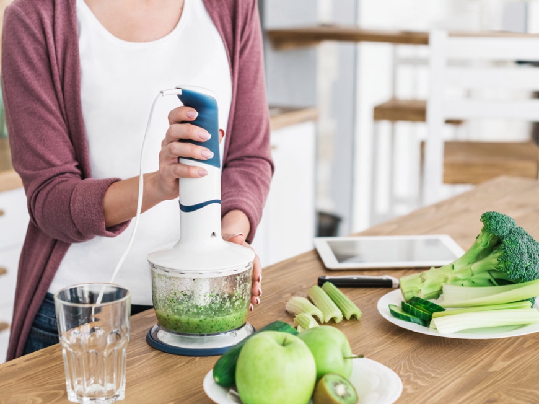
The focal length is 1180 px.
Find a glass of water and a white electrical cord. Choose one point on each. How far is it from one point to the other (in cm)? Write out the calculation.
Glass of water: at (93, 341), depth: about 126.3 cm
White electrical cord: at (140, 191), depth: about 141.6 cm
Gap across the image: about 17.1 cm
Depth gap = 141.6 - 126.3 = 15.3 cm
Distance = sqrt(gap across the image^2 + depth gap^2) = sqrt(17.1^2 + 15.3^2) = 22.9 cm
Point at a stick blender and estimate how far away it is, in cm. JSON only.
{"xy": [200, 259], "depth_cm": 135.7}
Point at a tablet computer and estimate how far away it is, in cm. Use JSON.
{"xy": [386, 251], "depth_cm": 178.8}
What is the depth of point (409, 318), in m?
1.469
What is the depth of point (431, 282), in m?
1.527
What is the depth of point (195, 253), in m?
1.371
